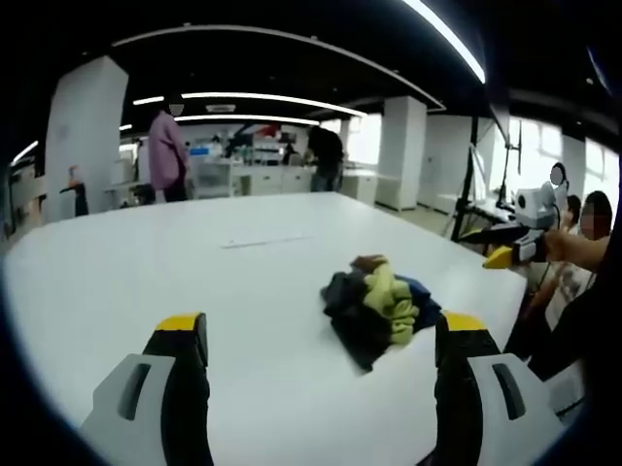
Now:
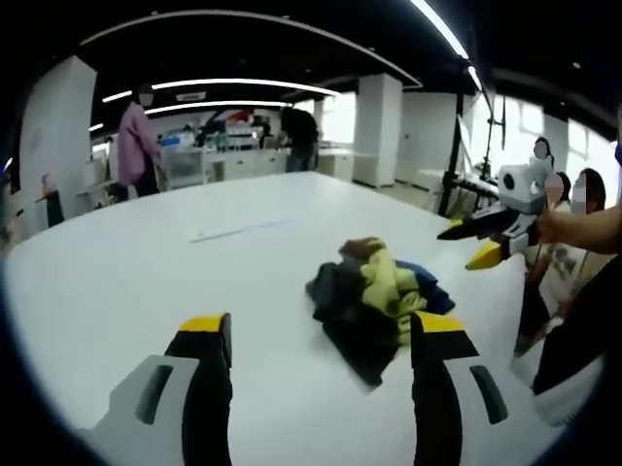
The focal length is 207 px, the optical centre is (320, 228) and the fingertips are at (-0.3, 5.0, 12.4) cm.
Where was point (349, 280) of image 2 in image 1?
[354, 287]
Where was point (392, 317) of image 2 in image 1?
[387, 319]
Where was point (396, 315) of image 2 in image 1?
[390, 317]
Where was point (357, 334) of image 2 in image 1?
[358, 331]
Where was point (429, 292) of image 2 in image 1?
[421, 302]
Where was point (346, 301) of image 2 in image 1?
[351, 303]
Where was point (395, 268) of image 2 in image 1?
[392, 279]
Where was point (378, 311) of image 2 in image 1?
[376, 312]
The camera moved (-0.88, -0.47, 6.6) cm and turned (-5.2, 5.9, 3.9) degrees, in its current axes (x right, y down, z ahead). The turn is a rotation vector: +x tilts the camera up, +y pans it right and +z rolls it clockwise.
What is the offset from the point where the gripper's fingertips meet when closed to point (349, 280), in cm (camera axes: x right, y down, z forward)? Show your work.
Match in image 1: (354, 287)
Lens distortion: small
With the camera's turn undone = (354, 287) rotated by (5.2, -5.9, -3.9) degrees = (335, 265)
Disparity in y = 265 - 280 = -15 px
Pixels from centre = 265 - 228 = 37 px
Depth = (focal length × move down - pixels from centre × move ahead) / disparity = (207 × (-0.47) - 37 × 6.6) / (-15) = (-97.29 - 244.2) / (-15) = -341.49 / (-15) = 22.8 cm
Right of the camera ≈ 3.3 cm
Down from the camera ≈ 6.0 cm
Offset = (right, down, depth) - fingertips = (3.3, 6.0, 22.8) - (-0.3, 5.0, 12.4) = (3.6, 1.0, 10.4) cm
Between the fingers? no
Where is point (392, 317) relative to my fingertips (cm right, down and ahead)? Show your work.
Match in image 1: (387, 319)
Lens distortion: too large to triangulate
Estimated depth ≈ 21.8 cm
Right of the camera ≈ 8.5 cm
Down from the camera ≈ 10.7 cm
Offset = (right, down, depth) - fingertips = (8.5, 10.7, 21.8) - (-0.3, 5.0, 12.4) = (8.8, 5.7, 9.4) cm
Between the fingers? no
